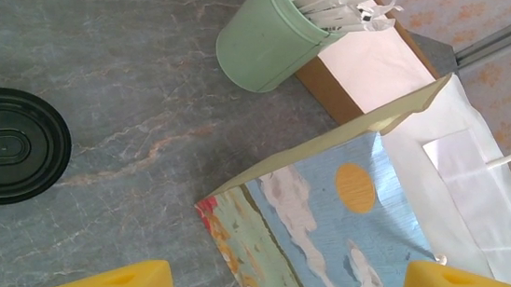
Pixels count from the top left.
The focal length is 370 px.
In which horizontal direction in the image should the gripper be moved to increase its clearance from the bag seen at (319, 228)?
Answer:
left
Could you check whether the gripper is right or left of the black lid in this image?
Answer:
right
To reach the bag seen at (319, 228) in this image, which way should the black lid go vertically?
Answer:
down
